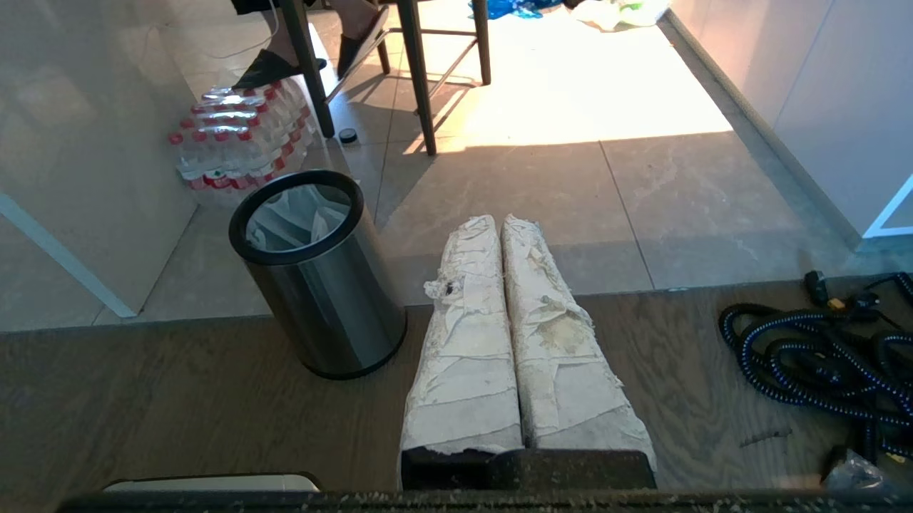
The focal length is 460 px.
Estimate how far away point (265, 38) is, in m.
1.99
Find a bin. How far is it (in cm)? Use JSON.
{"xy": [350, 318], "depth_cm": 75.1}
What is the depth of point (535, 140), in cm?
130.9
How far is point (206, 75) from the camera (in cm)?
184.7
